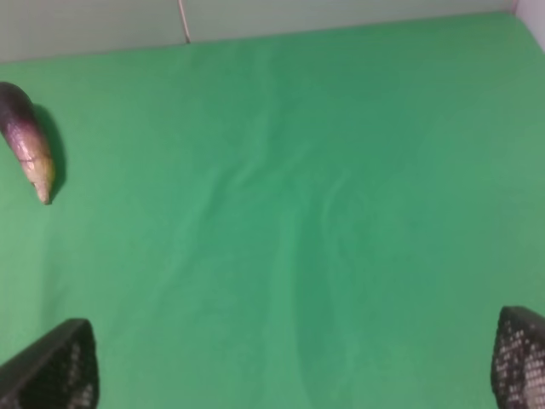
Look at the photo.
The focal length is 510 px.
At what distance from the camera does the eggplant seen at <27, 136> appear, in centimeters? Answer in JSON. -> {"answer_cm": 48.5}
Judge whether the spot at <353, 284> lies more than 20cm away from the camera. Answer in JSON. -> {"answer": true}
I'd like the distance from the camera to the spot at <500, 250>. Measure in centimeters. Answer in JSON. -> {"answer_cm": 41.0}
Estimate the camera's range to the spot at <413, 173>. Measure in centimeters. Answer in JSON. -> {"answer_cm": 47.2}
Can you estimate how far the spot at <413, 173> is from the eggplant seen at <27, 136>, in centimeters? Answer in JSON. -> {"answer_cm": 36.0}
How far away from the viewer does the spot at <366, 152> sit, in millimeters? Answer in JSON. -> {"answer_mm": 495}
